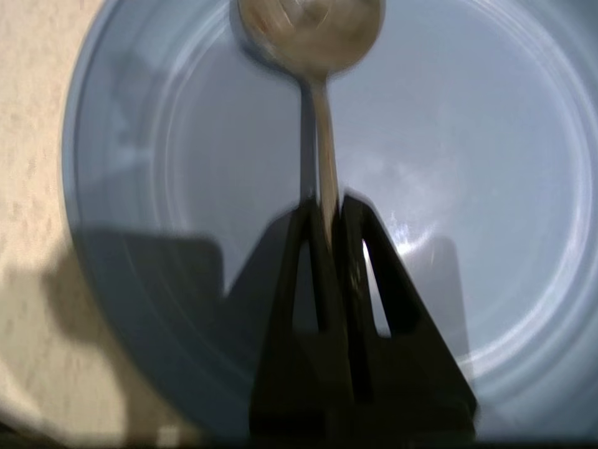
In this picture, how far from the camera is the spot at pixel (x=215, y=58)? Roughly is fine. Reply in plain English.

About 14 cm from the camera.

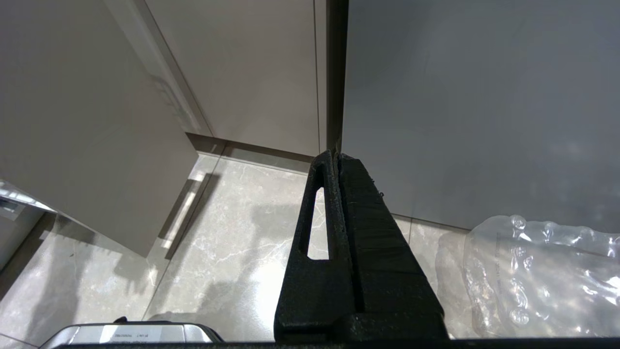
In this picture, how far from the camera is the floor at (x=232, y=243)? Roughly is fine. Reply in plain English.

About 81 cm from the camera.

